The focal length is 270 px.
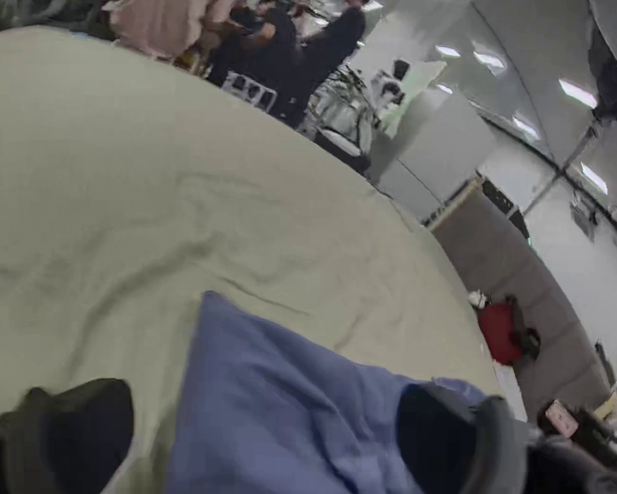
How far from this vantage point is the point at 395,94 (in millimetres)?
2564

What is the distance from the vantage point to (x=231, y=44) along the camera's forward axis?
4.751ft

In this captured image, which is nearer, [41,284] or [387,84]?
[41,284]

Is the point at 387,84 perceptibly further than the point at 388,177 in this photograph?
No

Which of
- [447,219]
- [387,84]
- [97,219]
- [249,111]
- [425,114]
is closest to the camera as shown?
[97,219]

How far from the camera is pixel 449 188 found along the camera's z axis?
3.31 meters

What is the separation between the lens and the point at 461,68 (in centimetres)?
520.3

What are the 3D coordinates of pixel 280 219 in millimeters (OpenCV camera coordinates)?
(-39, -39, 379)

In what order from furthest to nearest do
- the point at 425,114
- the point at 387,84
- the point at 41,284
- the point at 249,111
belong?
1. the point at 425,114
2. the point at 387,84
3. the point at 249,111
4. the point at 41,284

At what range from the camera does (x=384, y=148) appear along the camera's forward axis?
3471 mm

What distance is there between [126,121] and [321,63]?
2.08m

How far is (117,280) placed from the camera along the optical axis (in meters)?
0.16

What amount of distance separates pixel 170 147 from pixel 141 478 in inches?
14.87

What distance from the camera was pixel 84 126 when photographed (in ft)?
0.79

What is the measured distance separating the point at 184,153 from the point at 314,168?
0.41 m

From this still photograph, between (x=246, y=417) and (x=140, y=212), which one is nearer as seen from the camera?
(x=246, y=417)

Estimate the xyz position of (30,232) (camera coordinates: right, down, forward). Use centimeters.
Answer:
(-20.4, -1.5, 12.5)

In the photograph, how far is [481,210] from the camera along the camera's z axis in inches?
45.34

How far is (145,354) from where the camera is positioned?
5.51 inches

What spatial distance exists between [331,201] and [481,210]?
97.8 centimetres

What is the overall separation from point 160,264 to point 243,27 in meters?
1.79

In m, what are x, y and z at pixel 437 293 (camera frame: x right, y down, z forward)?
(0.357, 0.121, 0.684)

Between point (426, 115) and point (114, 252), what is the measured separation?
3592 millimetres
